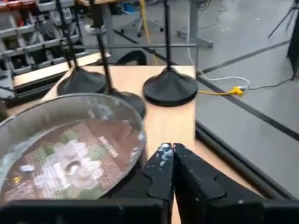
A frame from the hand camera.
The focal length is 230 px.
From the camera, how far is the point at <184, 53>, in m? 3.066 metres.
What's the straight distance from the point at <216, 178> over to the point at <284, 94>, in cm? 233.6 centimetres.
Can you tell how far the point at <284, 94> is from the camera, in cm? 206.9 centimetres.
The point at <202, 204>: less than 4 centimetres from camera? No.
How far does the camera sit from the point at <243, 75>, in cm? 245.1 centimetres.
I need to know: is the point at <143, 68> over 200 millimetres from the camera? Yes.
